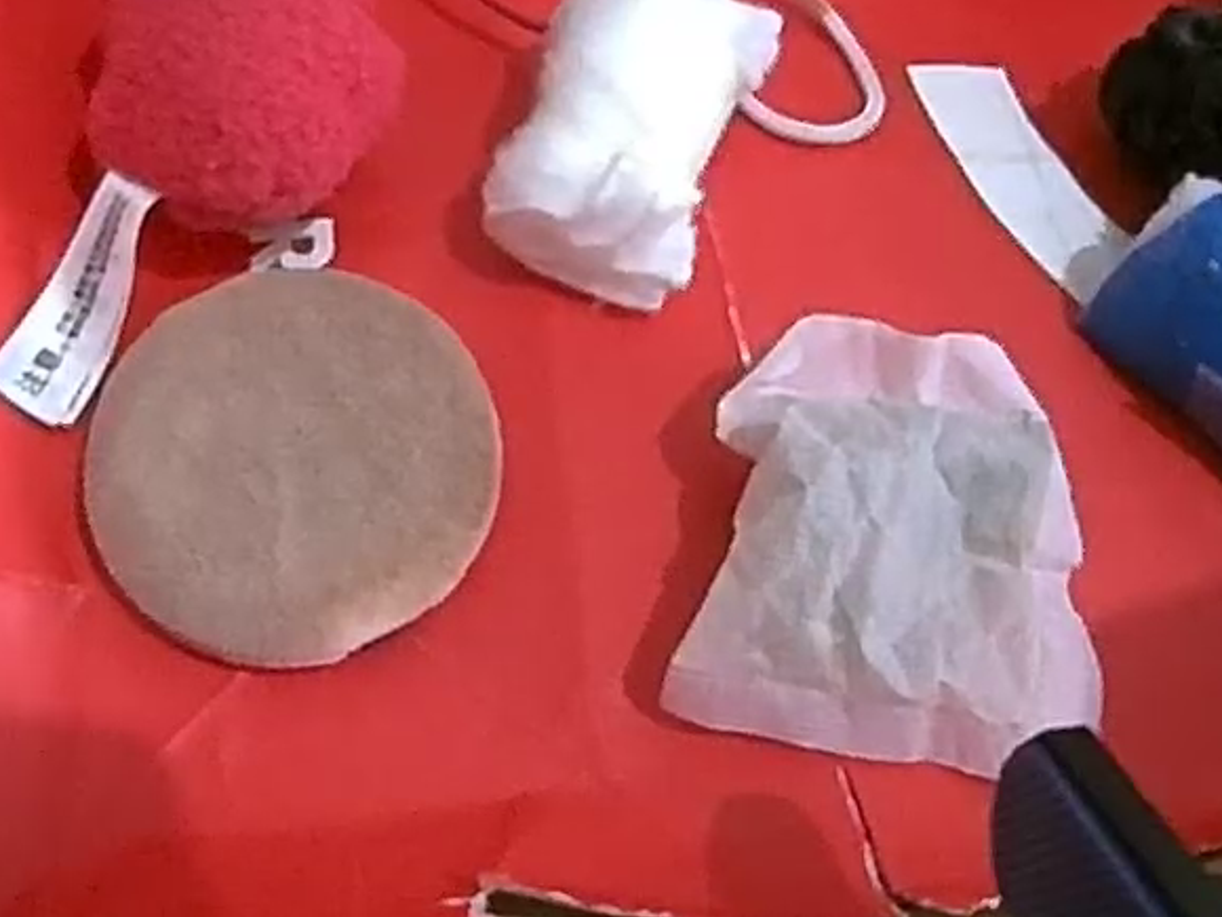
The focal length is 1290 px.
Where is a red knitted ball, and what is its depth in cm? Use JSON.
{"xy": [243, 74], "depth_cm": 16.6}
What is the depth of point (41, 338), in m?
0.17
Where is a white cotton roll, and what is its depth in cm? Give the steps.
Location: (652, 55)
Endpoints: (539, 87), (711, 156)
Apparent size = sqrt((711 - 539)^2 + (156 - 87)^2) = 185 px
True size: about 2.5 cm
Distance from the camera = focal length * true size / apparent size = 1290 * 2.5 / 185 = 17.4 cm
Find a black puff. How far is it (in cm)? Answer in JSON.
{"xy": [1191, 93], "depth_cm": 17.2}
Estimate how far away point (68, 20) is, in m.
0.20
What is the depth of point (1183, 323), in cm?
16.4
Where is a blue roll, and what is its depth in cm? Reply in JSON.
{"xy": [1201, 313], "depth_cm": 16.1}
